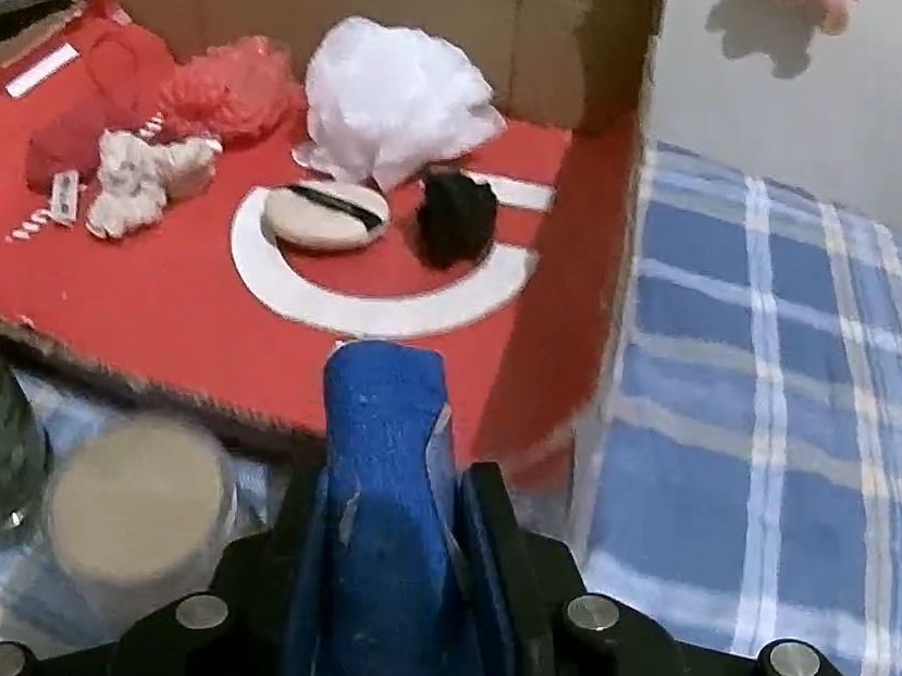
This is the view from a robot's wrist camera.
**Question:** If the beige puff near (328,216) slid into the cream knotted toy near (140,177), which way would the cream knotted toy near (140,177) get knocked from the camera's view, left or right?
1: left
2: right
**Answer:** 1

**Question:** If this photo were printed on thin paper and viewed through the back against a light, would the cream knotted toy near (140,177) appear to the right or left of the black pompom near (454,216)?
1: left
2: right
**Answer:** 2

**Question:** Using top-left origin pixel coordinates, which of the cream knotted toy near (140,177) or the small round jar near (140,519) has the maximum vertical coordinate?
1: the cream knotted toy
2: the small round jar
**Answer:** 2

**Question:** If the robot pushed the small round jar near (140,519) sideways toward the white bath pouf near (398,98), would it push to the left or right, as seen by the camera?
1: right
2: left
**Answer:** 1

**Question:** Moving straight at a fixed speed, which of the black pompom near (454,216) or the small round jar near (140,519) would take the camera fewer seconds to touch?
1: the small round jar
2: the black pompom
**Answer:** 1

